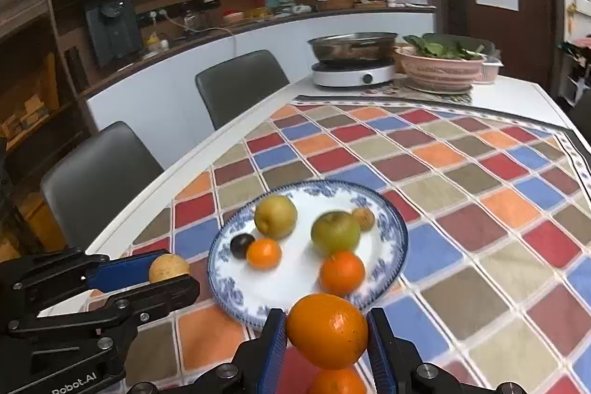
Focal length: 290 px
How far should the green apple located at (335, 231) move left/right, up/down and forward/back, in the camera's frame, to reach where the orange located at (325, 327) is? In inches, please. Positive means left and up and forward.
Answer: 0.4, -1.6, -6.4
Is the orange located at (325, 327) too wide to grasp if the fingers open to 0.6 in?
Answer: Yes
